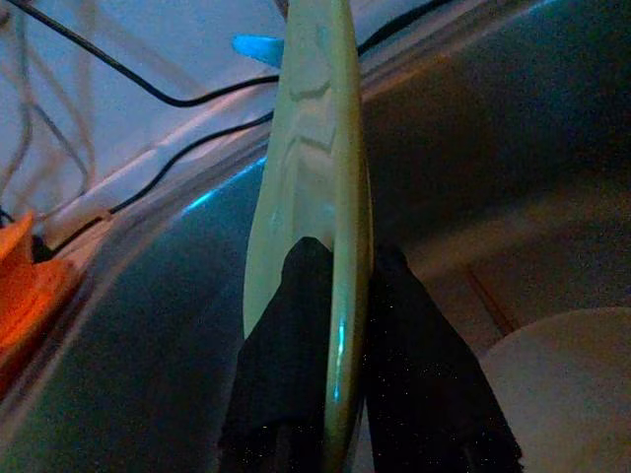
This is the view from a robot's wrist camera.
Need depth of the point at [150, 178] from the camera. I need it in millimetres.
406

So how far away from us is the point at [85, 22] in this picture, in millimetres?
324

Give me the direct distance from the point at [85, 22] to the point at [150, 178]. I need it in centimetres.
14.4

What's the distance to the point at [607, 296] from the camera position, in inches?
10.4

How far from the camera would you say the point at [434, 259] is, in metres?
0.343

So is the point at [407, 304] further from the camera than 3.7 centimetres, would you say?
Yes

